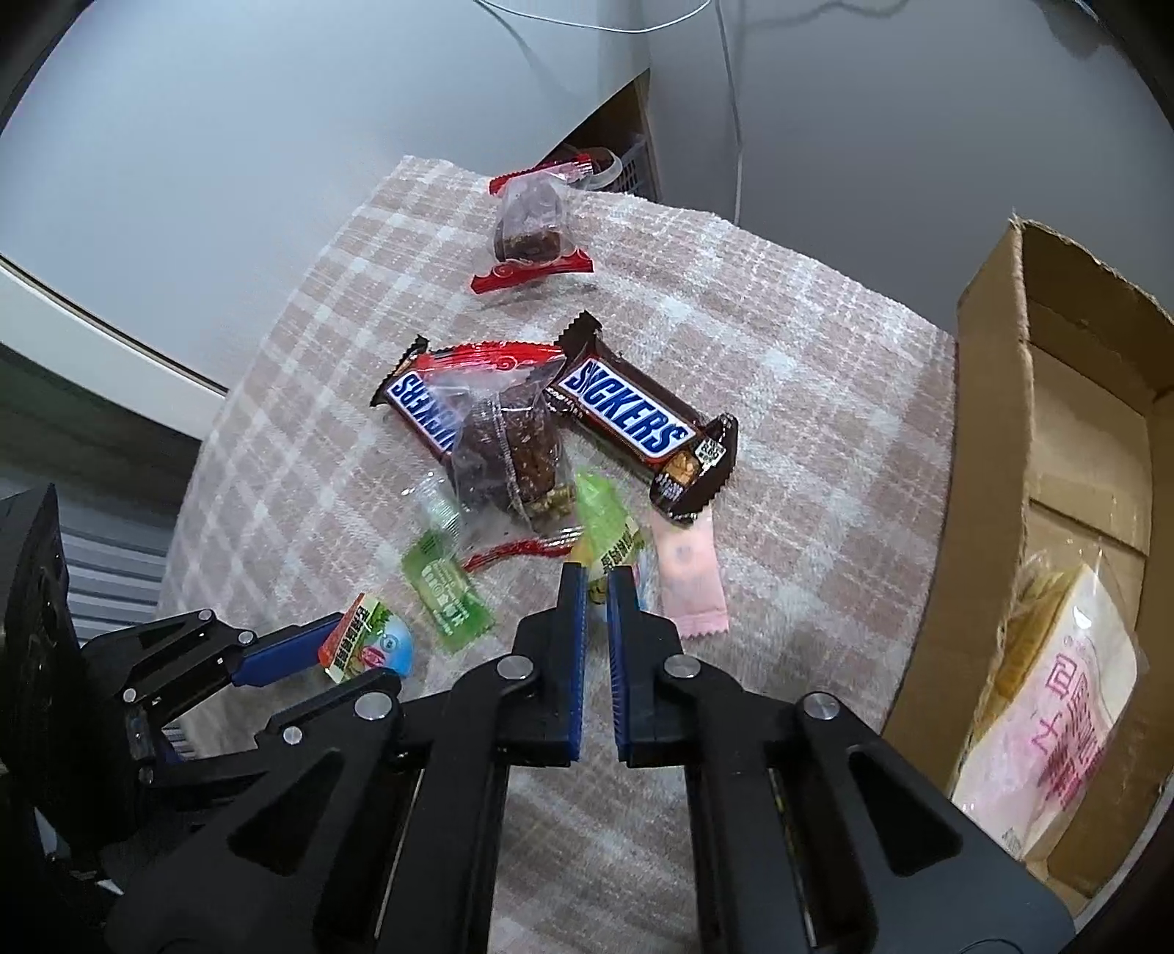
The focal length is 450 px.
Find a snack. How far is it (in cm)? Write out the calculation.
Position in the image: (690, 452)
Endpoints: (562, 368), (724, 483)
Apparent size = sqrt((724 - 562)**2 + (483 - 368)**2) = 199 px
Real size ~ 7.0 cm
Distance = focal length * real size / apparent size = 450 * 7.0 / 199 = 15.8 cm
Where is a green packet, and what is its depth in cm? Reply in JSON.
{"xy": [442, 584], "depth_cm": 16.8}
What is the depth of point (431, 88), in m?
0.26
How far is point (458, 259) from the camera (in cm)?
21.8
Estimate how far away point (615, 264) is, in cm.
19.1
